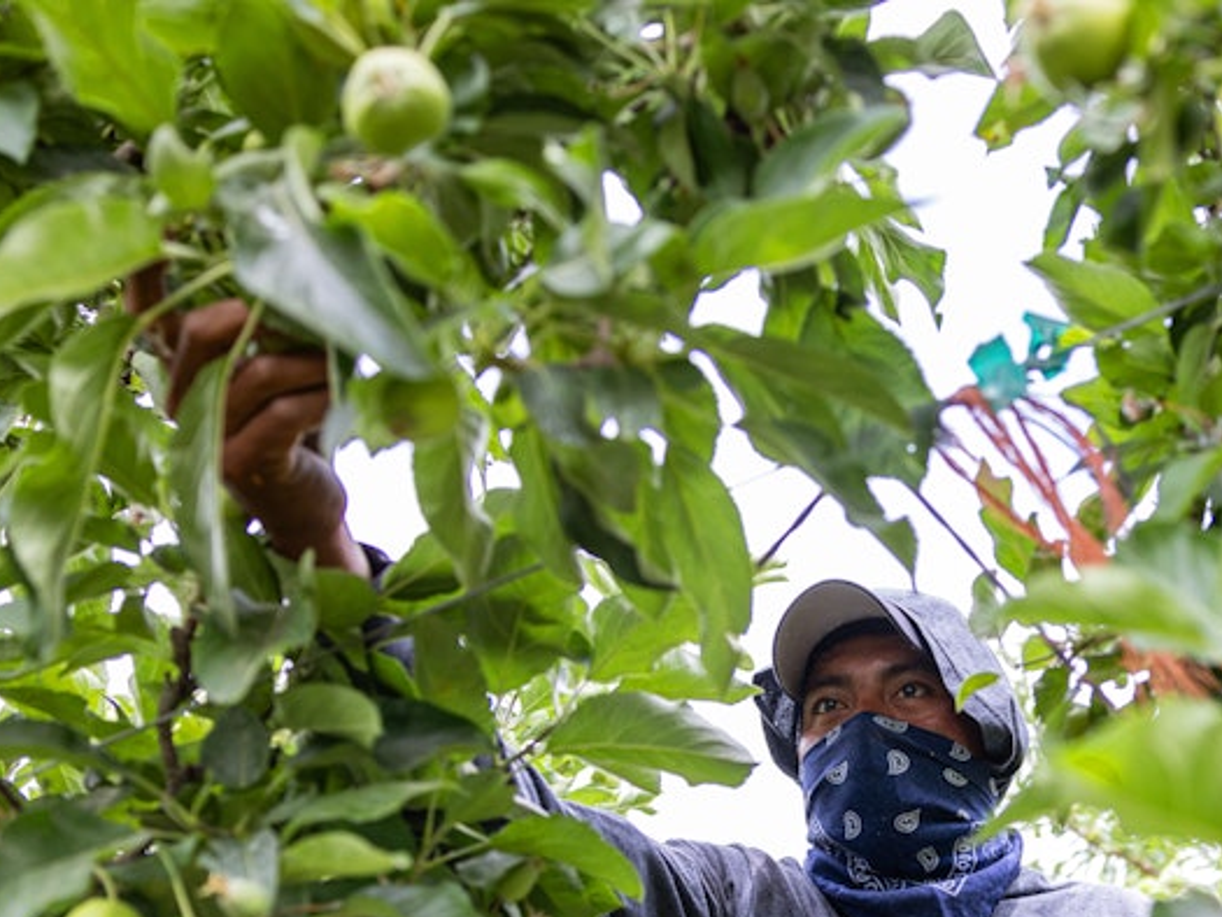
distance camera to the gray baseball cap near column 918, row 631: 197cm
breadth of the gray baseball cap near column 918, row 631: 16cm
